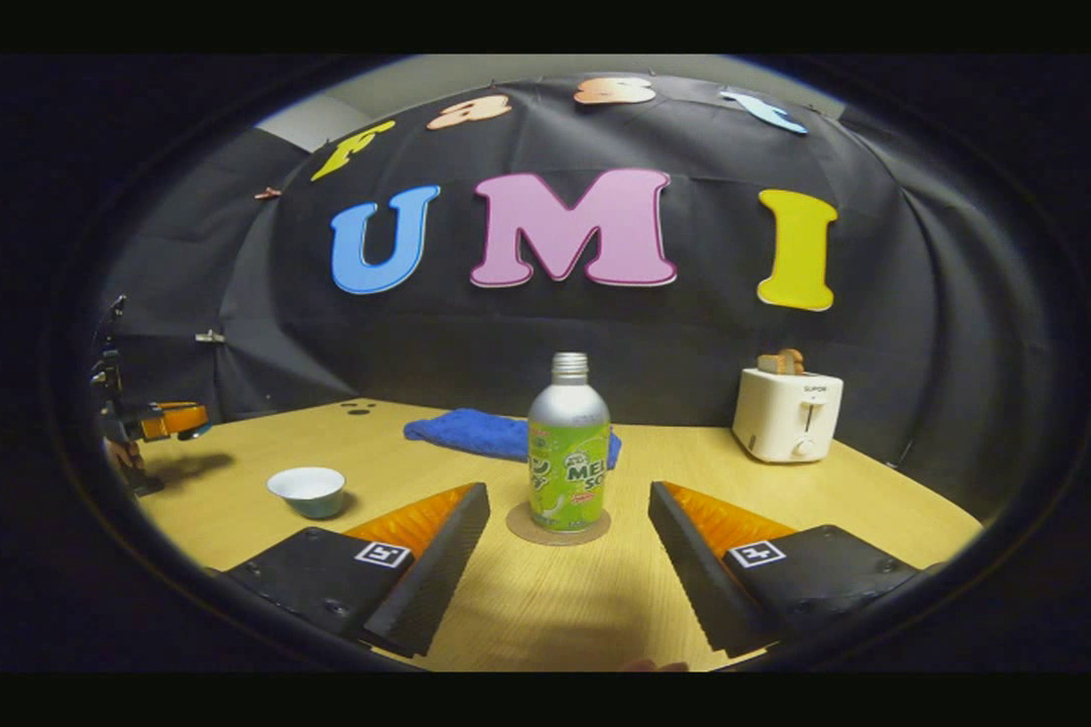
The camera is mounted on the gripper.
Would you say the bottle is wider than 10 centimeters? No
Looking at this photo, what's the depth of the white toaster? The distance between the lens and the white toaster is 37.2 centimeters.
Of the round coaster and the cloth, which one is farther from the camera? Measured from the camera, the farther of the cloth and the round coaster is the cloth.
